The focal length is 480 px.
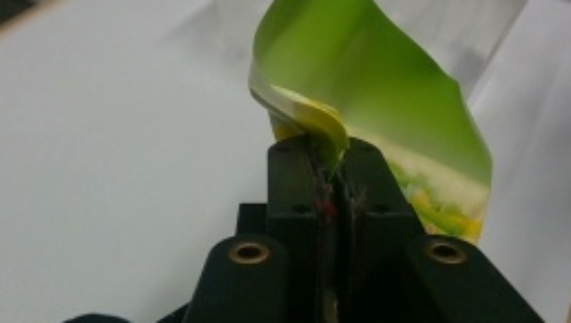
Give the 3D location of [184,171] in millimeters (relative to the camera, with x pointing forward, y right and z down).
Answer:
(339, -71, 7)

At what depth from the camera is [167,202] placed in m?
0.321

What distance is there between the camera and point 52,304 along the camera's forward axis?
271 mm

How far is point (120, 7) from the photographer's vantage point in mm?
474

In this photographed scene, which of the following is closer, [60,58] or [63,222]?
[63,222]

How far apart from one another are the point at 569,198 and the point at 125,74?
35.5 cm

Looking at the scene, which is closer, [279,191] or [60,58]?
[279,191]

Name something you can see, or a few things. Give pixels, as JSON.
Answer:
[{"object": "green film", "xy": [366, 80]}]

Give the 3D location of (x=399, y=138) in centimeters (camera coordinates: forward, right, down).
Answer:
(13.9, 3.3, -0.7)

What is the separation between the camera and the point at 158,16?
18.34 inches

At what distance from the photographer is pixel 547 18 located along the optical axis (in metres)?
0.477

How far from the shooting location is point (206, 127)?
0.368 meters

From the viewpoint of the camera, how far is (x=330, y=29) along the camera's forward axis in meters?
0.125

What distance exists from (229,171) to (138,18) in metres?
0.217

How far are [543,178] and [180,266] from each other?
257mm

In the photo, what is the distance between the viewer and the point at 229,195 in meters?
0.326

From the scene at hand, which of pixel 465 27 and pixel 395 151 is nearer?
pixel 395 151

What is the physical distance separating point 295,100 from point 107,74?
0.345m
